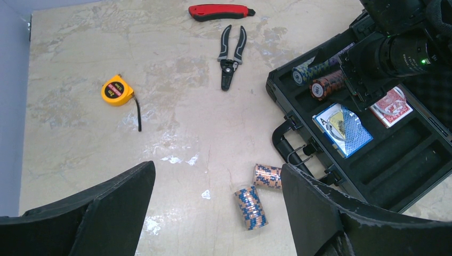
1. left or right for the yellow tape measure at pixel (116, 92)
left
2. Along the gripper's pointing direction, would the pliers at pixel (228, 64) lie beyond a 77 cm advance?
no
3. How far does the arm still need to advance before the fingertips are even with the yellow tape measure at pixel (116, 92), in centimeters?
29.3 cm
